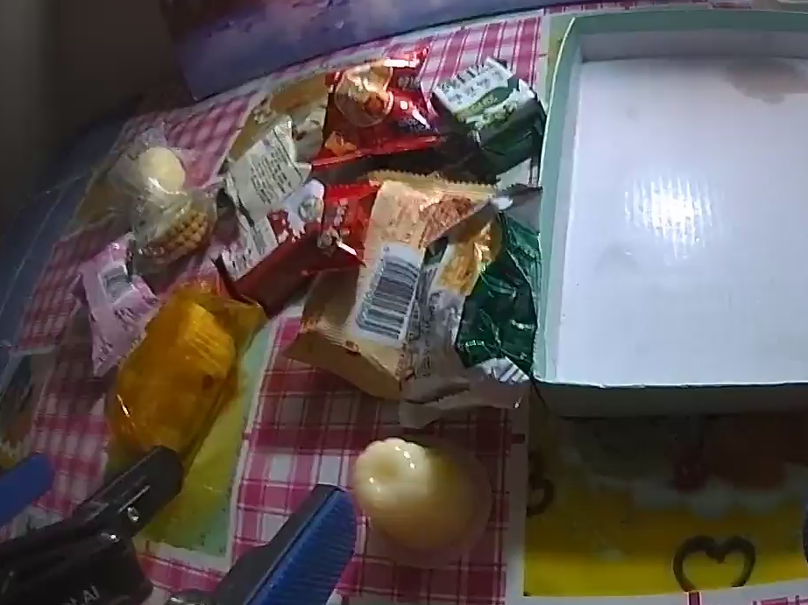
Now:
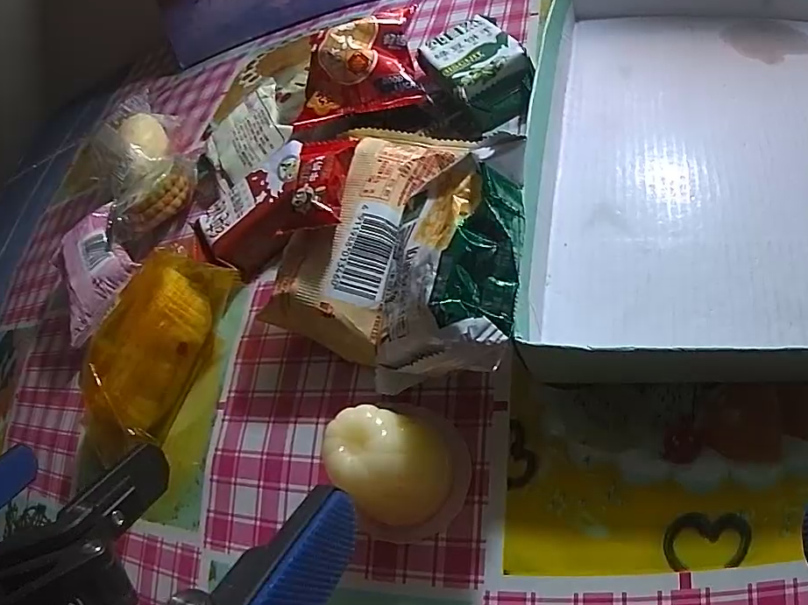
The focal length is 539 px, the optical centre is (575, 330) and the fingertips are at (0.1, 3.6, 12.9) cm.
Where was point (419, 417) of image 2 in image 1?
[443, 449]
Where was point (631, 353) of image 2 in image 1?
[642, 389]
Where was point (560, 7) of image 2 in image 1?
[568, 51]
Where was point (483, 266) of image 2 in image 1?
[504, 310]
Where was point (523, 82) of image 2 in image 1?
[534, 126]
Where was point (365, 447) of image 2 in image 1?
[393, 478]
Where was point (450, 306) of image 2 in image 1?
[474, 347]
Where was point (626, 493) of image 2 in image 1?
[638, 518]
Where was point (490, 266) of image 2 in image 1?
[510, 310]
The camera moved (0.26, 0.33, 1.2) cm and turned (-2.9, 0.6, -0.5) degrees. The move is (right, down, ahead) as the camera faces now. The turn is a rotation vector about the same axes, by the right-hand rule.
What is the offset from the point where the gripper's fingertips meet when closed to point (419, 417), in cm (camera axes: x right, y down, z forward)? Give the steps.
In image 1: (443, 449)
Lens distortion: small
Corrected for the turn = (443, 449) rotated by (2.9, -0.6, 0.5) degrees = (437, 420)
Parallax in x = 437 - 419 = 18 px
Pixels from centre = 437 - 575 = -138 px
Depth = (focal length * move right - pixels from centre * move ahead) / parallax = (539 * 0.26 - (-138) * 1.2) / 18 = (140.14 - (-165.6)) / 18 = 305.74 / 18 = 17.0 cm
Right of the camera ≈ -5.1 cm
Down from the camera ≈ 2.8 cm
Offset = (right, down, depth) - fingertips = (-5.1, 2.8, 17.0) - (0.1, 3.6, 12.9) = (-5.2, -0.8, 4.1) cm
Between the fingers? no
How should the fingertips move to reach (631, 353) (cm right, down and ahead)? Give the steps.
In image 1: (642, 389)
Lens distortion: small
Corrected for the turn = (642, 389) rotated by (2.9, -0.6, 0.5) degrees = (636, 362)
Parallax in y = 362 - 353 = 9 px, too small to triangulate
Estimated depth ≈ 15.0 cm
Right of the camera = (x - centre x) * depth / focal length = (631 - 575) * 15.0 / 539 = 1.6 cm
Down from the camera = (y - centre y) * depth / focal length = (353 - 330) * 15.0 / 539 = 0.6 cm
Offset = (right, down, depth) - fingertips = (1.6, 0.6, 15.0) - (0.1, 3.6, 12.9) = (1.5, -3.0, 2.1) cm
Between the fingers? no
